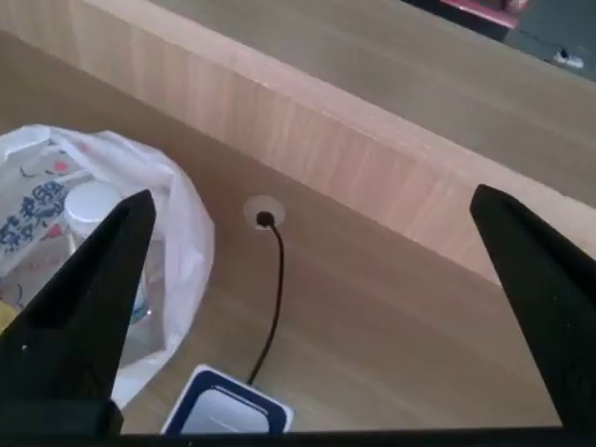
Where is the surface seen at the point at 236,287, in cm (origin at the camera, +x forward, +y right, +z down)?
(47.5, -7.3, 7.5)

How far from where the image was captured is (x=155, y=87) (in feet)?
1.86

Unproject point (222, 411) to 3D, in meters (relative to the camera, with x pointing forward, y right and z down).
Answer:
(0.333, -0.062, 0.156)

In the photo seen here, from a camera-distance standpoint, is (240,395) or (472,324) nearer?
(240,395)

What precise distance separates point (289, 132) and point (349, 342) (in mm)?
267

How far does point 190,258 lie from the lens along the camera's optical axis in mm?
378

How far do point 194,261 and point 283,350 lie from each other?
0.15 m

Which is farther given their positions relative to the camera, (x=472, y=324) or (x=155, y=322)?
(x=472, y=324)

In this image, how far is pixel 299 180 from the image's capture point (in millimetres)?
568

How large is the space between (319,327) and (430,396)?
139mm

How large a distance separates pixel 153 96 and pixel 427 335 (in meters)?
0.50

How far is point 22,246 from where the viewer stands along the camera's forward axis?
39.8 cm

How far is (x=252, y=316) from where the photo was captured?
0.46m

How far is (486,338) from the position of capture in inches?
19.91

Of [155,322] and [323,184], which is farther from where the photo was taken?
[323,184]

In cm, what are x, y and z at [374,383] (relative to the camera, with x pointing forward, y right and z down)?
(44.1, 8.2, 17.2)

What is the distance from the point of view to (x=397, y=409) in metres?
0.43

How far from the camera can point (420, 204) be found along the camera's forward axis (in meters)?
0.51

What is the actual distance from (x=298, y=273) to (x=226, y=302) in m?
0.10

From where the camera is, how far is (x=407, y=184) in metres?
0.50

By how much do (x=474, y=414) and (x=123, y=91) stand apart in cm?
63.8
